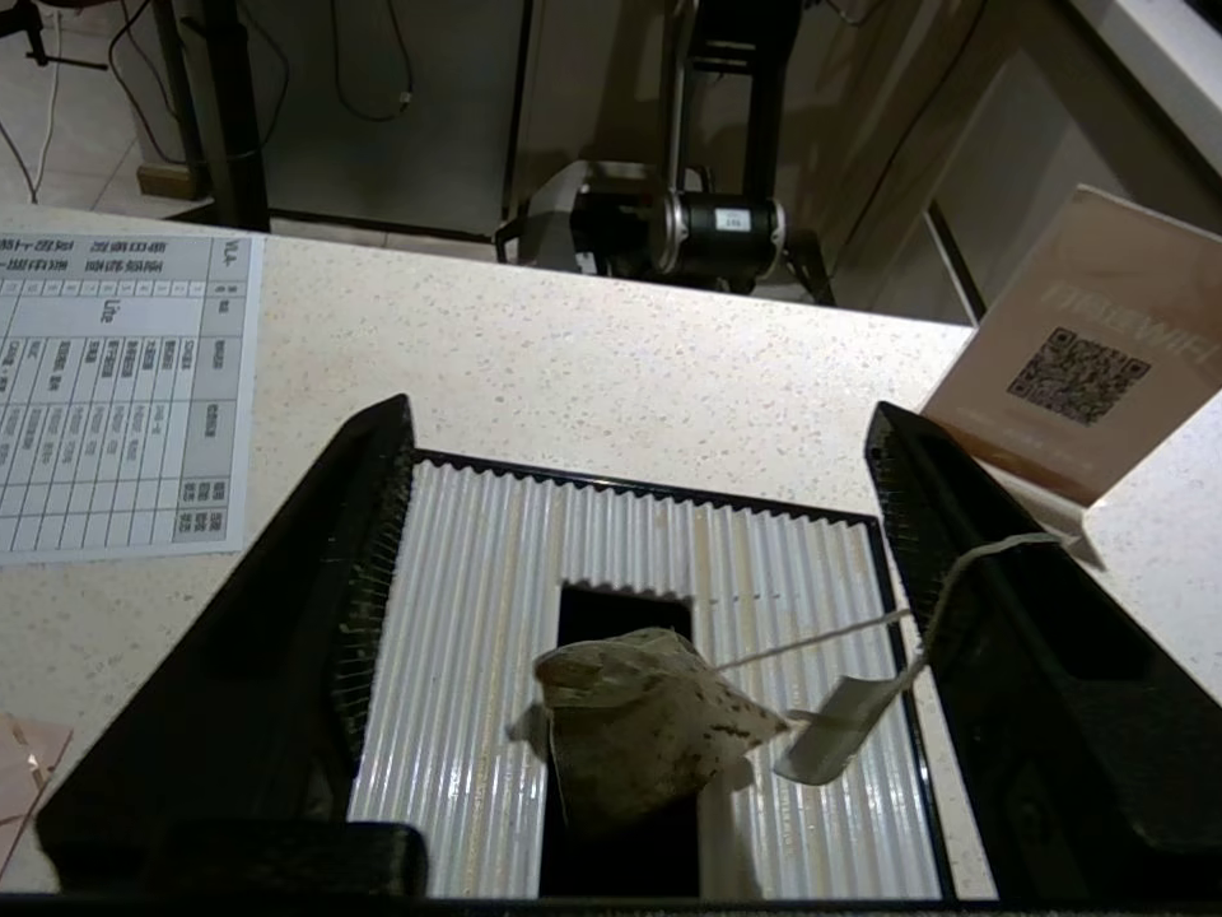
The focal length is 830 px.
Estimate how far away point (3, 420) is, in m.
0.369
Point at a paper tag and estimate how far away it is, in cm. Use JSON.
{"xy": [1141, 310], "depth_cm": 35.0}
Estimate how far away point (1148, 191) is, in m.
0.901
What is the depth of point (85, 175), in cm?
177.7
